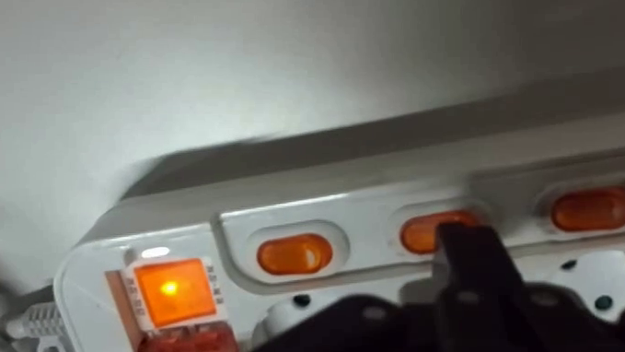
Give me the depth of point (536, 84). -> 20.6 centimeters
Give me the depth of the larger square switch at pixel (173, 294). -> 20.5 centimeters
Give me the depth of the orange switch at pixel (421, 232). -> 18.9 centimeters
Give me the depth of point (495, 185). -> 18.1 centimeters
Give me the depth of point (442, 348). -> 10.4 centimeters
